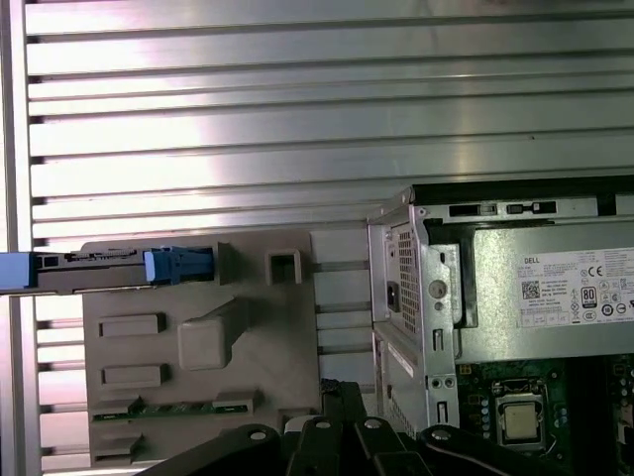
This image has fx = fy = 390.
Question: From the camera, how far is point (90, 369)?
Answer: 36.4cm

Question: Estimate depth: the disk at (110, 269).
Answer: 22.1cm

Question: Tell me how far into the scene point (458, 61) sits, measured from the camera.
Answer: 38.9cm

